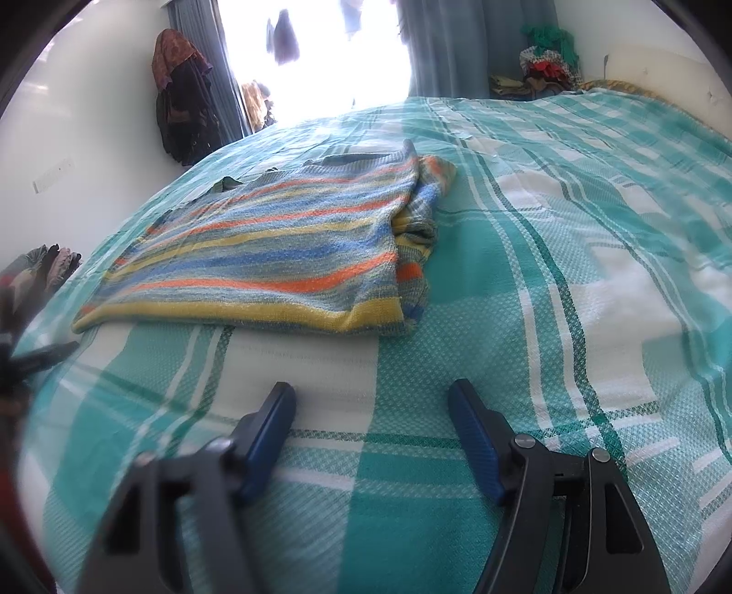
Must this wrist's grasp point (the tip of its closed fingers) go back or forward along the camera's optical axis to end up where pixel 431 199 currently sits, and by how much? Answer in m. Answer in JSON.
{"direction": "forward", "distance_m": 0.043}

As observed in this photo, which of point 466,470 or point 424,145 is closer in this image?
point 466,470

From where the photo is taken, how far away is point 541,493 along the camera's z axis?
0.144ft

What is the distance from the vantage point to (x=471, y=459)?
0.075m

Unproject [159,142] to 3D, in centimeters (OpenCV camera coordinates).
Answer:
(-174.4, -143.1, 151.5)

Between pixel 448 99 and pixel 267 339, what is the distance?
1408 mm

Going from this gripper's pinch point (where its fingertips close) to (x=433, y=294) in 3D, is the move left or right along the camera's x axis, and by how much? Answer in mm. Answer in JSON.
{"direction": "right", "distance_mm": 28}

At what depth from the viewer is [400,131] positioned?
442 millimetres

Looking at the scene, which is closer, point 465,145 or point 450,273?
point 450,273

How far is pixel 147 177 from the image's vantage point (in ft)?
4.921

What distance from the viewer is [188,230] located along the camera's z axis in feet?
0.772

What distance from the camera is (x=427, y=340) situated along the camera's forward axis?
0.359 ft

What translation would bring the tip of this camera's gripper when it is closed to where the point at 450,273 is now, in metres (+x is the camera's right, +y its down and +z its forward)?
(0.040, -0.058, 0.009)

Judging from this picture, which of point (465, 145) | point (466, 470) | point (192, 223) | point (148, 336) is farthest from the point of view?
point (465, 145)

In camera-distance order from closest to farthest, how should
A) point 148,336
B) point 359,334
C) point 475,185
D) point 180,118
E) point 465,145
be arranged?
1. point 359,334
2. point 148,336
3. point 475,185
4. point 465,145
5. point 180,118

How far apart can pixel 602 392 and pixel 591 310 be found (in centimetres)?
4.2

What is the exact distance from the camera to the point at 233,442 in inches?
2.63

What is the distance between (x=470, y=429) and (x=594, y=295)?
0.313 feet

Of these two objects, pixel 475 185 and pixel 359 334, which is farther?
pixel 475 185

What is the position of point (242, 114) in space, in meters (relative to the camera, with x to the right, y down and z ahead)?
(-1.199, -1.880, 1.953)

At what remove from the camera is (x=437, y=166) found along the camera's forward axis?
0.224 m

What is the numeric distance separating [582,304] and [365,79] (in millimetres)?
2693

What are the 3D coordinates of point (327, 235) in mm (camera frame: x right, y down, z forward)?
(-27, -50, 172)

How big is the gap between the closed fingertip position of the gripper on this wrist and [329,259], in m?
0.074

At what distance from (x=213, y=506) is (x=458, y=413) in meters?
0.076

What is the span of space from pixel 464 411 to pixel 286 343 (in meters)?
0.075

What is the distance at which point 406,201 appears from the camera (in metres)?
0.179
